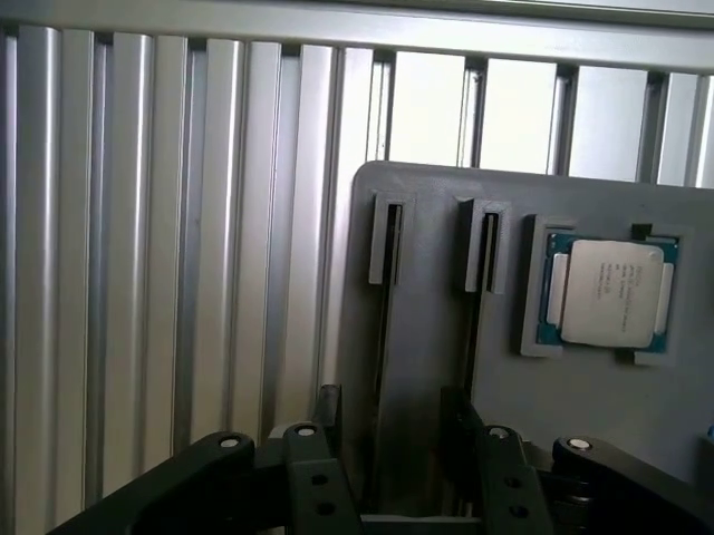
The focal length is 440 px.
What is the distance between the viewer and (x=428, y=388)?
0.190m

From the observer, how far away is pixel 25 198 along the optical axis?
0.637ft

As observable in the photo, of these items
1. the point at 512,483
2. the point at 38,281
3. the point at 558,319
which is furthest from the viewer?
the point at 38,281

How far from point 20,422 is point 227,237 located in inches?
5.07

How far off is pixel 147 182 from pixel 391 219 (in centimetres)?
11.1

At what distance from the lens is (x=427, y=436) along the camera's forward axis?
7.54 inches

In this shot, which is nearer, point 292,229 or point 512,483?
point 512,483

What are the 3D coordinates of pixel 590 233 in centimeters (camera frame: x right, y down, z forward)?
(9.9, -1.7, 18.5)

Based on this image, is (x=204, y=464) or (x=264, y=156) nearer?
(x=204, y=464)

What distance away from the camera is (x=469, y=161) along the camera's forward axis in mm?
193

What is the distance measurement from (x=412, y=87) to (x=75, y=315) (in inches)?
7.17

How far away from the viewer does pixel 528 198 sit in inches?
7.27

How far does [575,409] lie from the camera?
0.190 meters

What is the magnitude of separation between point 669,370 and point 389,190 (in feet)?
0.476

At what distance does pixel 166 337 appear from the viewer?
7.80 inches

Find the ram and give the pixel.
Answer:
[383,336]

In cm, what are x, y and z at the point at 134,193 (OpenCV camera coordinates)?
(-9.9, -3.5, 19.4)

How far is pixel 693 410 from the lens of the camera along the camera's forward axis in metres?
0.191
